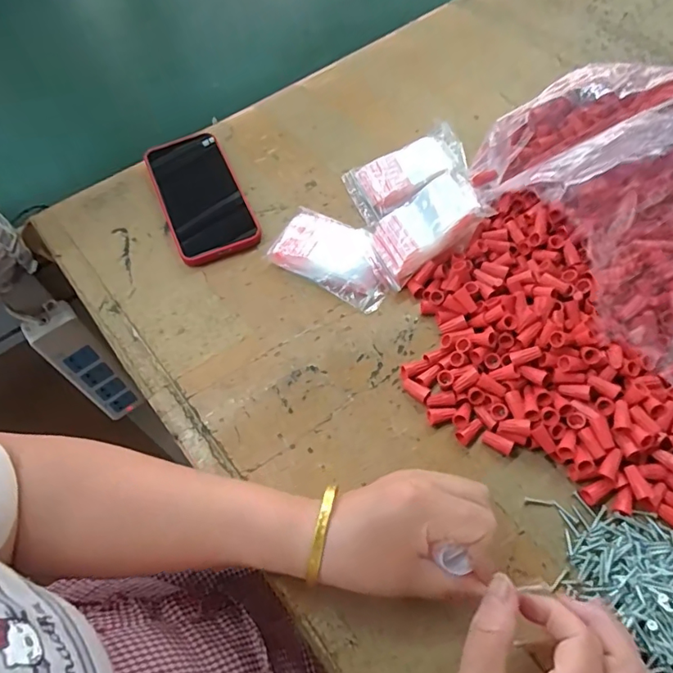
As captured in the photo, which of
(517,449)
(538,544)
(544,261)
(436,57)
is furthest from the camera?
(436,57)

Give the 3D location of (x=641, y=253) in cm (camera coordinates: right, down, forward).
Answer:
(25.3, -6.9, 41.8)

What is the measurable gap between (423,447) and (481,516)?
0.102 meters

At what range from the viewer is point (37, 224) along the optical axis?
1.695ft

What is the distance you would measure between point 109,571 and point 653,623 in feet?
1.106

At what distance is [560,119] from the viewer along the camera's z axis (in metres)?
0.450

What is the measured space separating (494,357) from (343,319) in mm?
132

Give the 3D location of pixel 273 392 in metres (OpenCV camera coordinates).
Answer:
(-0.051, 0.045, 0.407)

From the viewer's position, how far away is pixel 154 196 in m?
0.526

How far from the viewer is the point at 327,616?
328 mm

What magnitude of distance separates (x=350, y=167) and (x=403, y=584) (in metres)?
0.407

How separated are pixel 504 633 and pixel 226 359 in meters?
0.282

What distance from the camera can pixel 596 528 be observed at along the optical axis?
343 millimetres

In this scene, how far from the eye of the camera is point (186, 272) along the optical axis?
0.477m

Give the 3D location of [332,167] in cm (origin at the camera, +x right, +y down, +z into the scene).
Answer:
(-0.4, -18.2, 54.1)

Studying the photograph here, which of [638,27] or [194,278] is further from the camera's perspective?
[638,27]

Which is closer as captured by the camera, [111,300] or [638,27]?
[111,300]

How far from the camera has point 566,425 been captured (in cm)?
37.1

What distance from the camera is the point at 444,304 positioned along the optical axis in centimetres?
42.8

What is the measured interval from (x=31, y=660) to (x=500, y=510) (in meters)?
0.285

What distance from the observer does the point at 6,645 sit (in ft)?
0.673

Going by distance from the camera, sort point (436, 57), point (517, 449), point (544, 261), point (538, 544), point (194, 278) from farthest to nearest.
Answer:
point (436, 57) → point (194, 278) → point (544, 261) → point (517, 449) → point (538, 544)

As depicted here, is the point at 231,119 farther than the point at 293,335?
Yes
